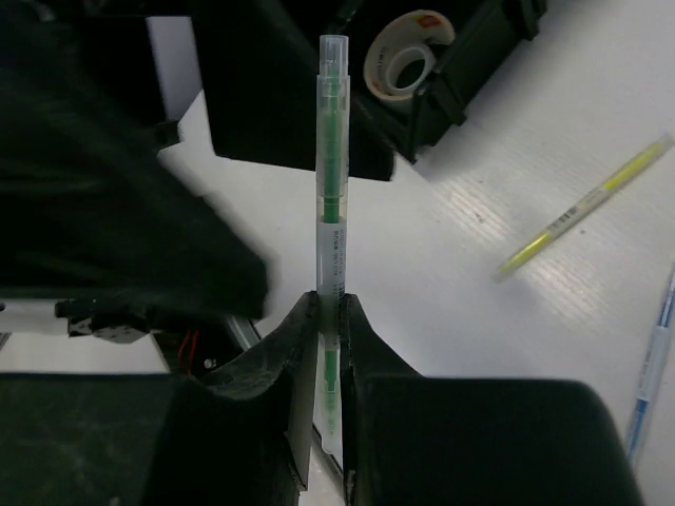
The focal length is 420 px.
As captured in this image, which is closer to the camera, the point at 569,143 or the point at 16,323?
the point at 569,143

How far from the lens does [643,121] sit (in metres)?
0.29

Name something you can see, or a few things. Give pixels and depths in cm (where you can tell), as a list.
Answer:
- clear tape roll (407,53)
- yellow pen (585,206): 29.9 cm
- thin green pen (331,158): 12.3 cm

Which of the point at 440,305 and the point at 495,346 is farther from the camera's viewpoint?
the point at 440,305

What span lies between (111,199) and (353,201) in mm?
342

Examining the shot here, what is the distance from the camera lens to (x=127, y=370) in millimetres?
552

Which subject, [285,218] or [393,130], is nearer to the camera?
[393,130]

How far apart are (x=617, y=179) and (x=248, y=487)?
323 mm

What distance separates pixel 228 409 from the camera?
44 mm

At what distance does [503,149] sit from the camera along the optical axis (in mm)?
342

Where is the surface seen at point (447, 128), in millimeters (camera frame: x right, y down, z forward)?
(90, -108, 367)

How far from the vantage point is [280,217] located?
460 mm

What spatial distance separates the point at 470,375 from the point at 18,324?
1.260ft

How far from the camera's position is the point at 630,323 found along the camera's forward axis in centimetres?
27.4

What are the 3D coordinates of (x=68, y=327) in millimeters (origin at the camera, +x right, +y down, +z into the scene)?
(-255, 71, 374)

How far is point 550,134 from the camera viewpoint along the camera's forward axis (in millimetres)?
324

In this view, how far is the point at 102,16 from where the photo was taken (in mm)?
127

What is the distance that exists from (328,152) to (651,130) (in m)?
0.28
